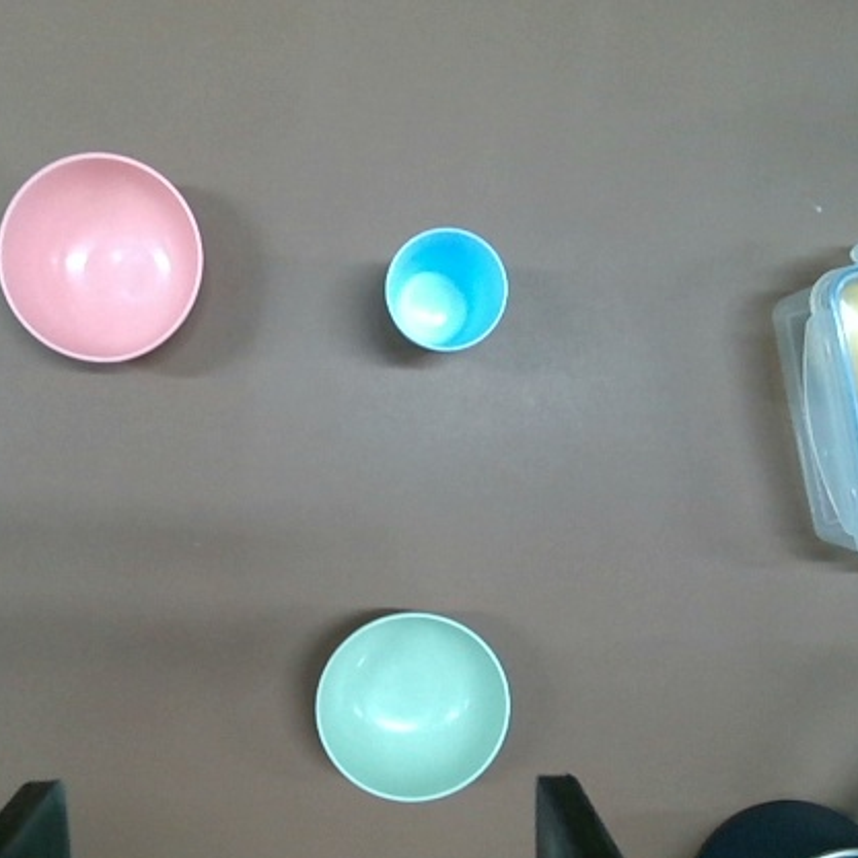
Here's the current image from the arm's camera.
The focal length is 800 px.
### What's the sideways direction that gets the gripper in line with the blue bowl at pixel column 445, row 287?
A) left
B) right
B

### Please indicate whether the gripper jaws are to the right or left of the mint-green bowl at pixel column 414, row 700 in the image.
A) right
B) left
B

### With respect to the image's vertical axis, is the mint-green bowl at pixel column 414, row 700 displaced down or up from the blue bowl at pixel column 445, row 287?
A) up
B) down
B

